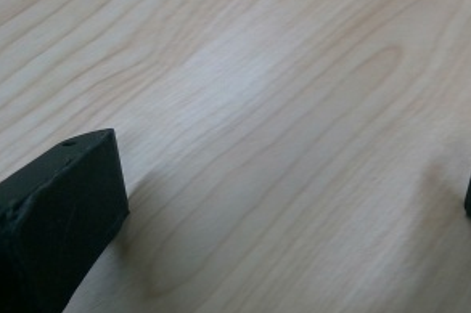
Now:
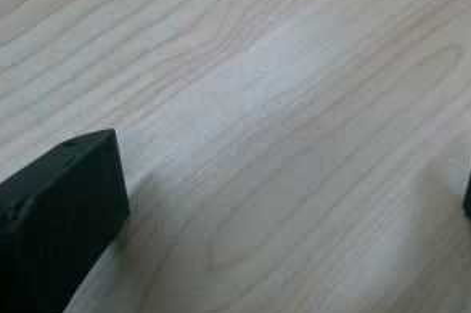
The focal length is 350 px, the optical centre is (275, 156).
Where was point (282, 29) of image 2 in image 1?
[220, 41]
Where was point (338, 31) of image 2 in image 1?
[277, 38]
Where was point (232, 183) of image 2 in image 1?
[172, 203]
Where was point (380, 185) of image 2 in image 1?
[322, 194]
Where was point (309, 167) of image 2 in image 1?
[250, 181]
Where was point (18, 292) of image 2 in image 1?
on the gripper
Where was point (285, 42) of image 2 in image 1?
[223, 54]
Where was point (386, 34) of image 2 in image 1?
[326, 38]
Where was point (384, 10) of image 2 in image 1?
[324, 14]
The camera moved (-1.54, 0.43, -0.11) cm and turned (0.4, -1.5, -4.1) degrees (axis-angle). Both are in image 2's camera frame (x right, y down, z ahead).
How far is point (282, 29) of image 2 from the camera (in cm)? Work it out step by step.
Same point in image 1: (220, 41)
Lens distortion: small
Corrected for the turn = (220, 41) rotated by (-0.4, 1.5, 4.1) degrees = (238, 41)
Parallax in x = 238 - 282 = -44 px
Pixels from centre = 238 - 275 = -37 px
Depth = (focal length * move right - pixels from centre * move ahead) / parallax = (350 * (-1.54) - (-37) * (-0.11)) / (-44) = (-539 - 4.07) / (-44) = -543.07 / (-44) = 12.3 cm
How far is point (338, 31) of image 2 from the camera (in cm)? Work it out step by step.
Same point in image 1: (277, 38)
Lens distortion: small
Corrected for the turn = (277, 38) rotated by (-0.4, 1.5, 4.1) degrees = (294, 41)
Parallax in x = 294 - 338 = -44 px
Pixels from centre = 294 - 275 = 19 px
Depth = (focal length * move right - pixels from centre * move ahead) / parallax = (350 * (-1.54) - 19 * (-0.11)) / (-44) = (-539 - (-2.09)) / (-44) = -536.91 / (-44) = 12.2 cm
